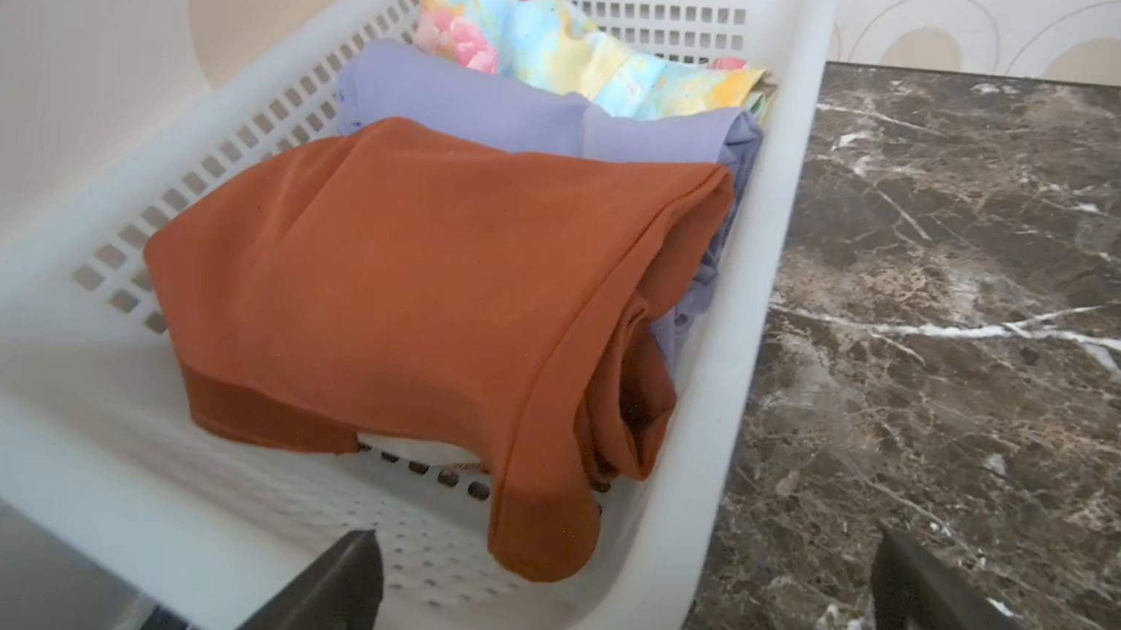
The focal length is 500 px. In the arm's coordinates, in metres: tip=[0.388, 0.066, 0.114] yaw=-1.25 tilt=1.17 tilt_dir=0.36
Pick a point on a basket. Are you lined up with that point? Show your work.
Basket: at (784, 160)
Spot straight below the gripper: (628, 560)
Offset right in the image ~ 0.052 m
Offset up in the image ~ 0.105 m
Image right, in the arm's axes = (cos(yaw), sin(yaw)) = (cos(-1.25), sin(-1.25)) = (0.315, -0.949)
Image up, in the arm's axes = (-sin(yaw), cos(yaw)) = (0.949, 0.315)
Move = offset right * image right + offset up * image up = 0.052 * (0.315, -0.949) + 0.105 * (0.949, 0.315) = (0.116, -0.016) m
New position = tip + move = (0.388, 0.066) + (0.116, -0.016) = (0.504, 0.050) m
Length of the move = sqrt(0.116**2 + (-0.016)**2) = 0.117 m
Lined up (within 0.02 m)? 0.117 >= 0.02, so no
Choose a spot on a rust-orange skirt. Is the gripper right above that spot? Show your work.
Rust-orange skirt: at (402, 298)
Spot straight below the gripper: (628, 560)
Offset right in the image ~ -0.069 m
Offset up in the image ~ 0.069 m
Image right, in the arm's axes = (cos(yaw), sin(yaw)) = (cos(-1.25), sin(-1.25)) = (0.315, -0.949)
Image up, in the arm's axes = (-sin(yaw), cos(yaw)) = (0.949, 0.315)
Move = offset right * image right + offset up * image up = -0.069 * (0.315, -0.949) + 0.069 * (0.949, 0.315) = (0.044, 0.087) m
New position = tip + move = (0.388, 0.066) + (0.044, 0.087) = (0.432, 0.153) m
Length of the move = sqrt(0.044**2 + 0.087**2) = 0.097 m
Lined up (within 0.02 m)? 0.097 >= 0.02, so no
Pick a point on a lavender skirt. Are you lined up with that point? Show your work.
Lavender skirt: at (461, 97)
Spot straight below the gripper: (628, 560)
Offset right in the image ~ -0.083 m
Offset up in the image ~ 0.198 m
Image right, in the arm's axes = (cos(yaw), sin(yaw)) = (cos(-1.25), sin(-1.25)) = (0.315, -0.949)
Image up, in the arm's axes = (-sin(yaw), cos(yaw)) = (0.949, 0.315)
Move = offset right * image right + offset up * image up = -0.083 * (0.315, -0.949) + 0.198 * (0.949, 0.315) = (0.162, 0.141) m
New position = tip + move = (0.388, 0.066) + (0.162, 0.141) = (0.550, 0.207) m
Length of the move = sqrt(0.162**2 + 0.141**2) = 0.215 m
Lined up (within 0.02 m)? 0.215 >= 0.02, so no
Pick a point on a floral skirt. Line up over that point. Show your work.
Floral skirt: at (532, 23)
Spot straight below the gripper: (628, 560)
Offset right in the image ~ -0.054 m
Offset up in the image ~ 0.263 m
Image right, in the arm's axes = (cos(yaw), sin(yaw)) = (cos(-1.25), sin(-1.25)) = (0.315, -0.949)
Image up, in the arm's axes = (-sin(yaw), cos(yaw)) = (0.949, 0.315)
Move = offset right * image right + offset up * image up = -0.054 * (0.315, -0.949) + 0.263 * (0.949, 0.315) = (0.233, 0.134) m
New position = tip + move = (0.388, 0.066) + (0.233, 0.134) = (0.621, 0.200) m
Length of the move = sqrt(0.233**2 + 0.134**2) = 0.269 m
Lined up before moving (within 0.02 m)? 0.269 >= 0.02, so no
